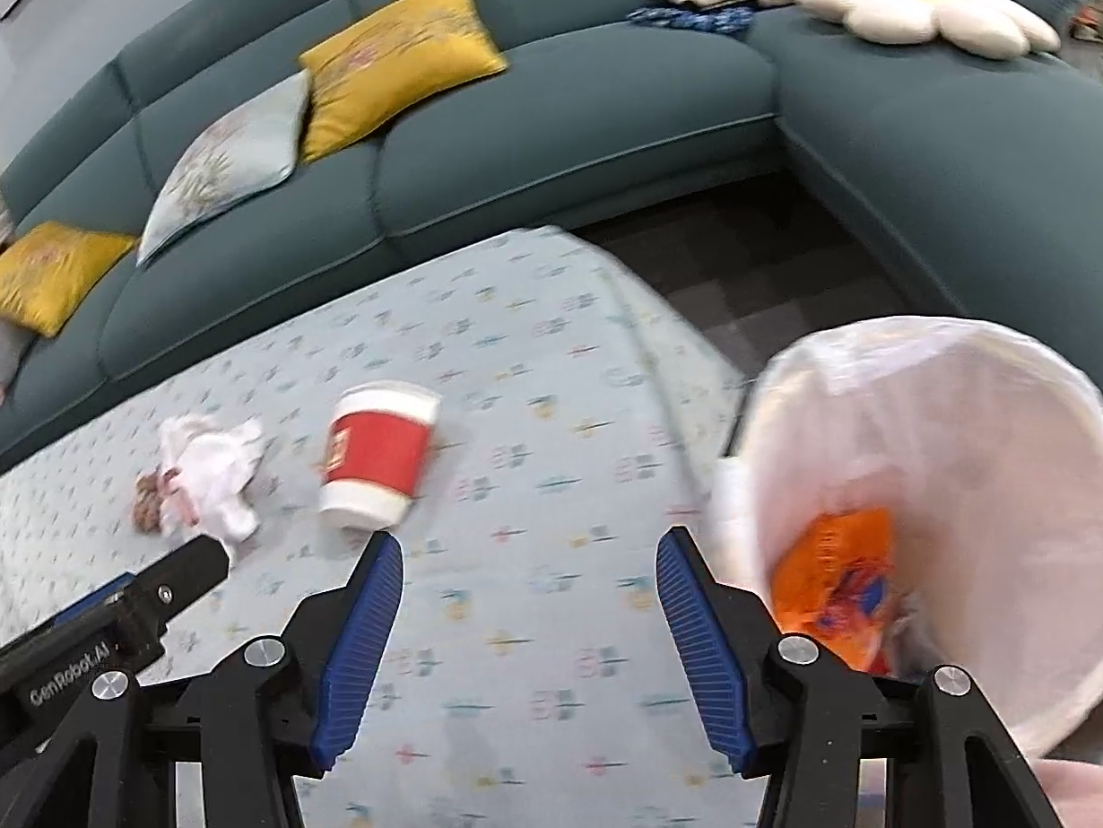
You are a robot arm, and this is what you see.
I want a half-size crop that excludes the red-and-white paper cup. Which half do I discard, left or right? Left.
If each half of the frame held a separate inventory, which half's inventory, right or left, would be missing the red-and-white paper cup? Right.
